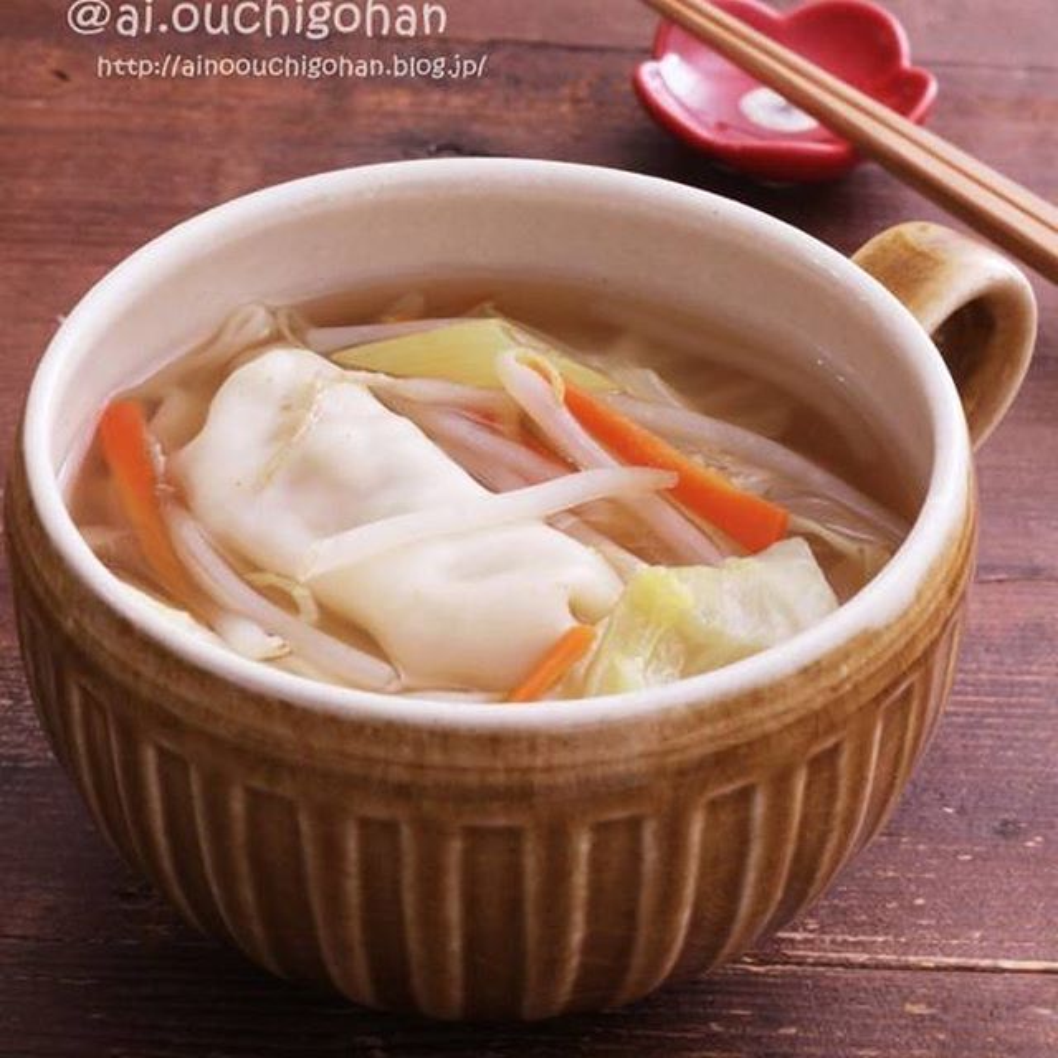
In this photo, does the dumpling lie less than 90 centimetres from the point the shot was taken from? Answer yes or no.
Yes
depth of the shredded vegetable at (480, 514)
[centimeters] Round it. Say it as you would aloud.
Forty-three centimetres
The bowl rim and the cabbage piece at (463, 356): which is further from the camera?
The cabbage piece
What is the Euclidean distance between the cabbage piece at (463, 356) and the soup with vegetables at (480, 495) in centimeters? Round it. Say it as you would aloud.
Three centimetres
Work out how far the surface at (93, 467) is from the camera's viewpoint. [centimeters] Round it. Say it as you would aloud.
Forty-four centimetres
